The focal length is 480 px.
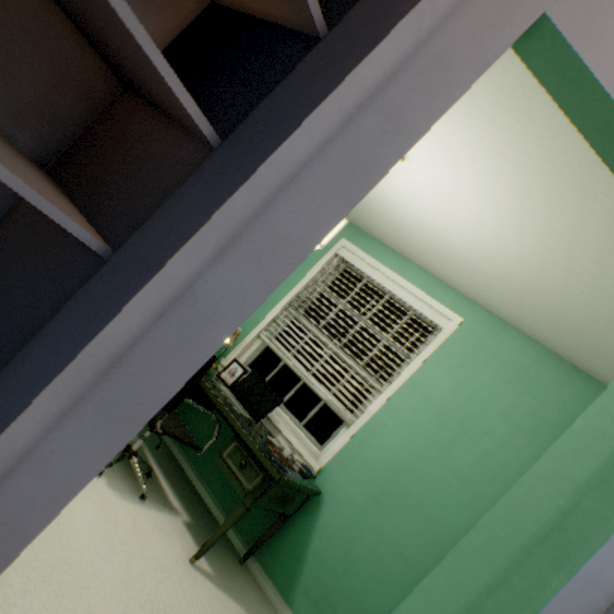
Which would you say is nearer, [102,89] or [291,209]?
[291,209]

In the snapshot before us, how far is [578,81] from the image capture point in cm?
103

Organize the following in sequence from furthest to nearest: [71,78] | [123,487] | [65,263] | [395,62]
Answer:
1. [123,487]
2. [71,78]
3. [65,263]
4. [395,62]

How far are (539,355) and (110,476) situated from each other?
287cm

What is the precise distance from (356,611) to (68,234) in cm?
299

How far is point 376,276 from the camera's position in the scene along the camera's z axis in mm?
4032

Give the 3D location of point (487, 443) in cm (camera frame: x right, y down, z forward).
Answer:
(114, 89, 319)

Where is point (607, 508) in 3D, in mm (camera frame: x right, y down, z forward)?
(675, 459, 1144)

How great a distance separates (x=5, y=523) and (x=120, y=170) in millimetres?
743

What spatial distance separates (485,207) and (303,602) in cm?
268

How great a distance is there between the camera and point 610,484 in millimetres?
1184

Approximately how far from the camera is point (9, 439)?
78cm

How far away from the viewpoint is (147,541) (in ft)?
8.41

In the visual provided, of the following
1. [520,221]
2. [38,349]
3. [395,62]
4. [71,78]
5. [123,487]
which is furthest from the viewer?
[123,487]

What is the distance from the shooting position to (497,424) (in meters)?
3.22

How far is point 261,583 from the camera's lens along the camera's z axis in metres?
3.26

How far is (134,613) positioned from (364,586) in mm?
1579

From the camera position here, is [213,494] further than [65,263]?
Yes

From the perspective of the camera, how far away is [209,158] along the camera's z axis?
0.88m

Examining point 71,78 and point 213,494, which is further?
point 213,494

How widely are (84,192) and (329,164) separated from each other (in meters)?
0.56

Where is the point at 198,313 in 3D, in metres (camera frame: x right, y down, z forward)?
(-0.20, 0.01, 0.87)

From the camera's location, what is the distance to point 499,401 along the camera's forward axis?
10.8 feet
